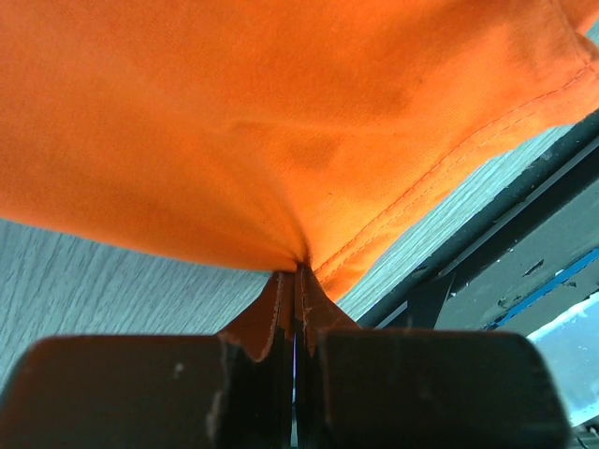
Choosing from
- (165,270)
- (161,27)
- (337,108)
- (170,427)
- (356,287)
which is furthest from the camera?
(356,287)

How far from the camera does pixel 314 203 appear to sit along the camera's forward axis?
12.2cm

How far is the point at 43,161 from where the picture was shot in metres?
0.095

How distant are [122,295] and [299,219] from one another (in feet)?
0.236

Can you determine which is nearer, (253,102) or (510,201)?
(253,102)

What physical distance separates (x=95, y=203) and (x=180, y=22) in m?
0.057

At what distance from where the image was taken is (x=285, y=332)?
0.080 meters

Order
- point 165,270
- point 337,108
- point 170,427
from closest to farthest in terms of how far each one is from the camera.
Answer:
point 170,427
point 337,108
point 165,270

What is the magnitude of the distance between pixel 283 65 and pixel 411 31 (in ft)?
0.112

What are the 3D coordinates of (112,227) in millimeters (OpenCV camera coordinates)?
(-58, 0, 113)

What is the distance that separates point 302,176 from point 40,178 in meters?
0.072

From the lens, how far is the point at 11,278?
0.118 meters

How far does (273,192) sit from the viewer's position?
0.385ft

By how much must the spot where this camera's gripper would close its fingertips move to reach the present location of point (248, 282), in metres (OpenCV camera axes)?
(-0.018, 0.005, 0.001)

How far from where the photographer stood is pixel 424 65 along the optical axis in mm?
98

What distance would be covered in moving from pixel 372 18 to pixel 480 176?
8.3cm

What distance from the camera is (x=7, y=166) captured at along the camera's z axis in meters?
0.093

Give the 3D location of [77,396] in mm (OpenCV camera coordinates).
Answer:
(-19, 14, 30)

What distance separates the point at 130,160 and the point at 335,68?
0.061 metres

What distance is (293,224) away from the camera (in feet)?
0.420

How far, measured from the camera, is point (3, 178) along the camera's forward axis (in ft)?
0.307

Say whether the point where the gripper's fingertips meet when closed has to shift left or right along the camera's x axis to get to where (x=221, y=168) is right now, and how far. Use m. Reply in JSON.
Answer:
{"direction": "left", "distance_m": 0.020}

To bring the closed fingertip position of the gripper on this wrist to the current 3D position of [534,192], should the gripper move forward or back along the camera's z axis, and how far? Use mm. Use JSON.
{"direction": "forward", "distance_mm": 33}

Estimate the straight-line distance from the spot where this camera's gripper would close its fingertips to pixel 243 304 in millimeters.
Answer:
28

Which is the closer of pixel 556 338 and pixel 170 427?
pixel 170 427

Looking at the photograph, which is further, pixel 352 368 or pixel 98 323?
pixel 98 323

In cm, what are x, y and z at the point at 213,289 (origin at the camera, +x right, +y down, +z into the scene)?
(-3.5, 2.5, 14.8)
